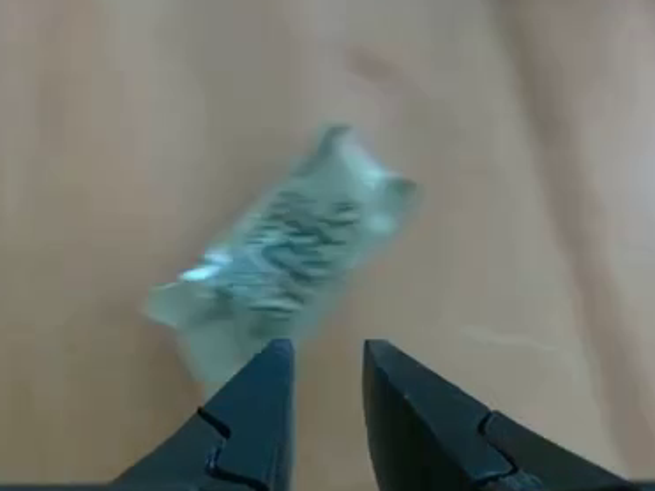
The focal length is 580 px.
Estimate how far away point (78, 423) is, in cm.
11.2
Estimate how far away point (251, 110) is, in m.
0.123
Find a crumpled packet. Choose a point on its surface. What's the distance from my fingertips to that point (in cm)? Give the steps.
Where the fingertips would meet: pixel (342, 372), depth ≈ 10.9 cm
Crumpled packet: pixel (281, 253), depth ≈ 11.4 cm
Ahead = object depth − fingertip depth = 11.4 − 10.9 = 0.5 cm
Right of the fingertips ≈ -1.2 cm
Down from the fingertips ≈ -2.3 cm
Straight-line distance = √(ahead² + right² + down²) = √(0.5² + (-1.2)² + (-2.3)²) = 2.6 cm
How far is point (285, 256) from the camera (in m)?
0.114
